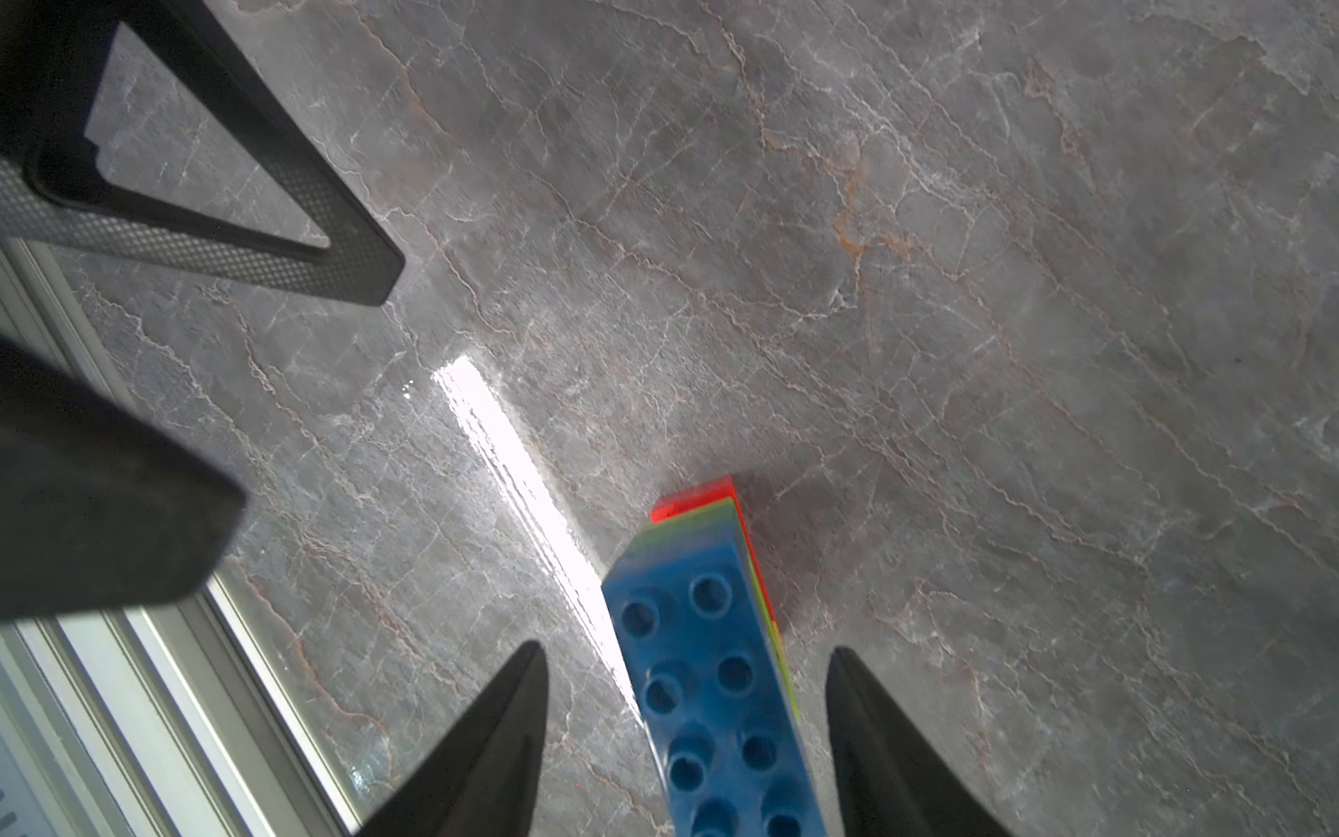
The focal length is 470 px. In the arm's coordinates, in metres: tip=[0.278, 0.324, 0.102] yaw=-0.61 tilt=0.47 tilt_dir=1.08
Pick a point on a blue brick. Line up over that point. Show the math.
Blue brick: at (713, 695)
Spot straight below the gripper: (683, 664)
Gap right in the image ≈ 0.007 m
Gap up in the image ≈ -0.006 m
Image right, in the arm's axes = (cos(yaw), sin(yaw)) = (cos(-0.61), sin(-0.61)) = (0.820, -0.573)
Image up, in the arm's axes = (-sin(yaw), cos(yaw)) = (0.573, 0.820)
Move = gap right × image right + gap up × image up = 0.007 × (0.820, -0.573) + (-0.006) × (0.573, 0.820) = (0.002, -0.009) m
Target = tip + move = (0.278, 0.324) + (0.002, -0.009) = (0.280, 0.315) m
Length of the move = √(0.002² + (-0.009)²) = 0.009 m
Lined up to begin with (within 0.02 m)? 0.009 < 0.02, so yes
